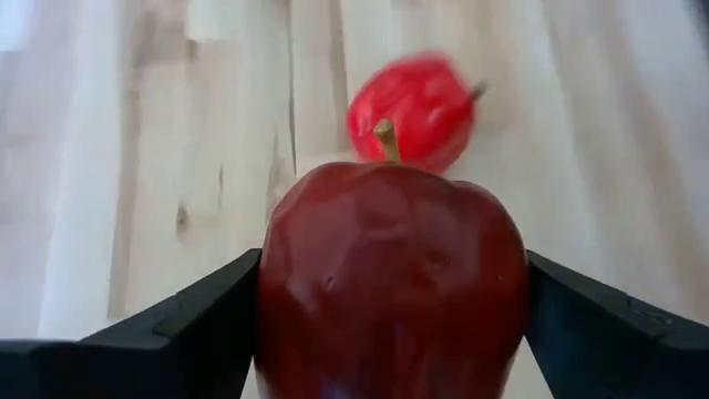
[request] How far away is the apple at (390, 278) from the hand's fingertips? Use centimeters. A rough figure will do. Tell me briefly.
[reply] Something like 4 cm.
